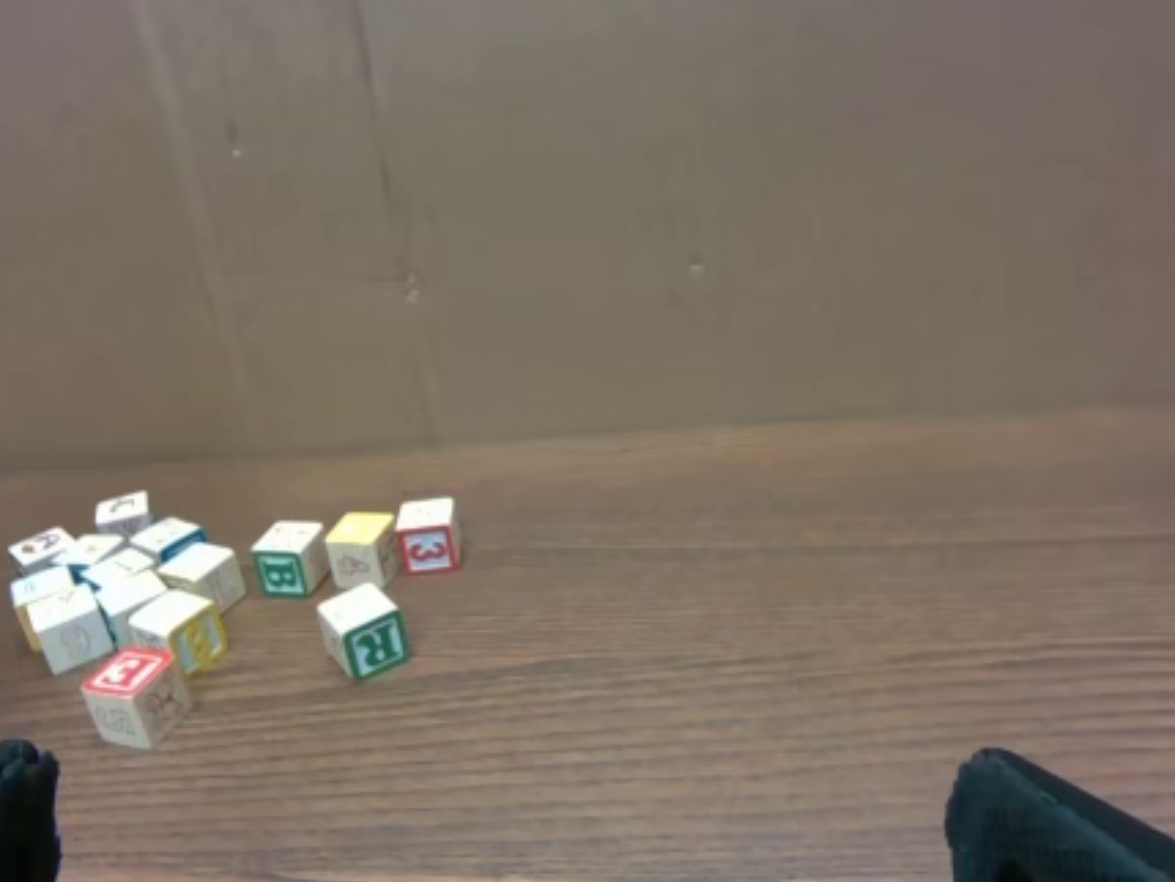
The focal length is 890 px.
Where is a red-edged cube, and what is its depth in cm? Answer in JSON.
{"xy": [428, 527], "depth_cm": 48.1}
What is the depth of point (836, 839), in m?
0.302
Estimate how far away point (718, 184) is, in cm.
55.2
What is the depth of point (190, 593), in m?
0.462
